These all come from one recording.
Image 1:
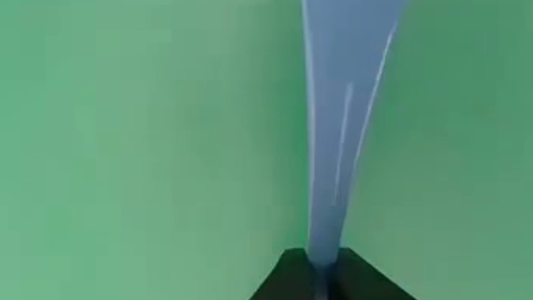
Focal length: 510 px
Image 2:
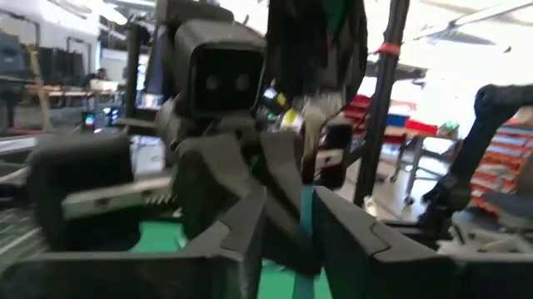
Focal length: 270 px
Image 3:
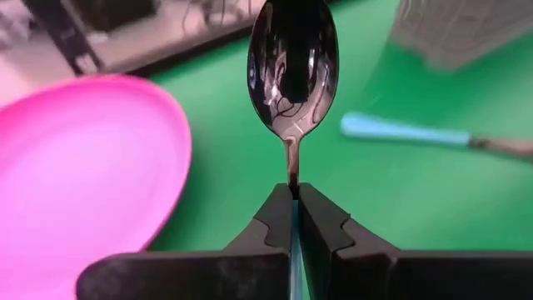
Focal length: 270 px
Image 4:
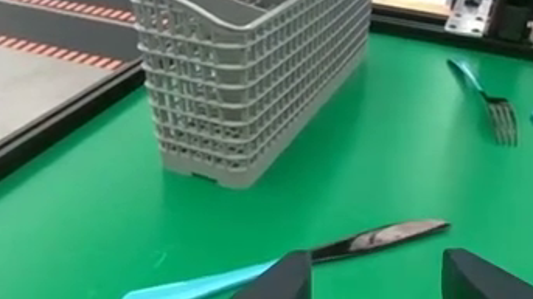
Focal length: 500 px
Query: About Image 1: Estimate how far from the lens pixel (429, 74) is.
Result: Depth: 14.2 cm.
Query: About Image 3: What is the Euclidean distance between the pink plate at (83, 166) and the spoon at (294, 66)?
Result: I get 19.6 cm.
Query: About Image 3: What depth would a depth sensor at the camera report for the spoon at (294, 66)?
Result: It's about 9.9 cm away.
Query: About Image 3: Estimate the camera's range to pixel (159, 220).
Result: Estimated at 16.0 cm.
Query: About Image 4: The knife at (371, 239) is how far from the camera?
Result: Estimated at 35.5 cm.
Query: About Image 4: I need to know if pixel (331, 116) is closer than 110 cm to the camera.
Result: Yes
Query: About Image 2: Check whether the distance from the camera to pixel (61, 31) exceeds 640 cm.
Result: No
